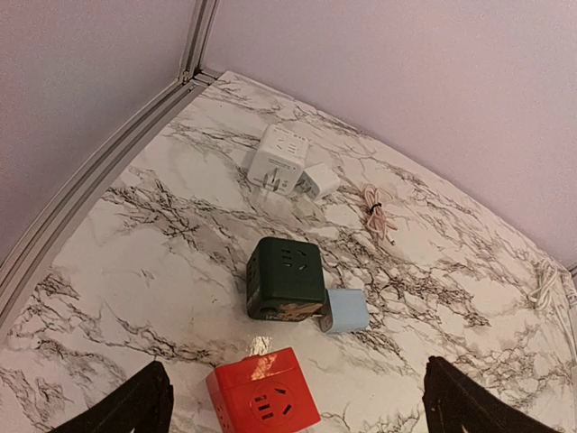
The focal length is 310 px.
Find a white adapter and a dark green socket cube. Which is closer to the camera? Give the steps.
White adapter: at (277, 166), depth ≈ 33.8 cm
Dark green socket cube: at (285, 281), depth ≈ 23.8 cm
Comparison: 23.8 < 33.8
Closer to the camera: dark green socket cube
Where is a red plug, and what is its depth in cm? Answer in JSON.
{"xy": [259, 392], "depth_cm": 17.6}
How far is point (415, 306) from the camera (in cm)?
35.1
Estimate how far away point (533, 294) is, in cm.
48.7
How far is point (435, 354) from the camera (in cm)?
31.8
